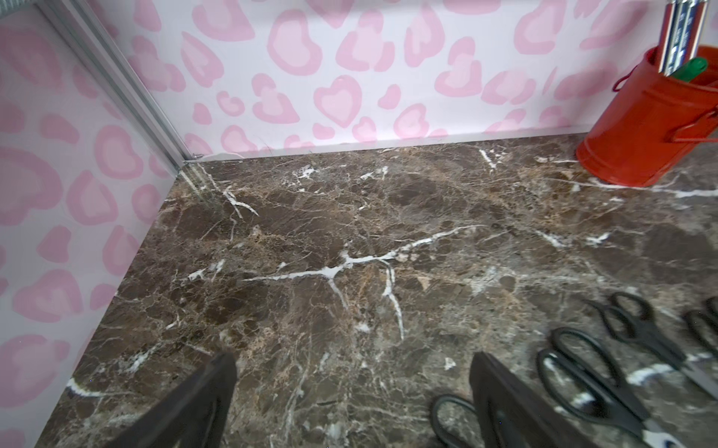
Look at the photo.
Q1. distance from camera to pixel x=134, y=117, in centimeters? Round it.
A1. 37 centimeters

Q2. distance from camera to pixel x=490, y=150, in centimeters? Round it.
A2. 37 centimeters

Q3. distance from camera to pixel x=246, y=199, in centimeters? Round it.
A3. 36 centimeters

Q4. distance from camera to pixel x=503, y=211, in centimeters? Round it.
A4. 31 centimeters

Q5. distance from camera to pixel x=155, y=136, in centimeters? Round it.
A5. 39 centimeters

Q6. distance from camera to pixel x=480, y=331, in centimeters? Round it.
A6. 24 centimeters

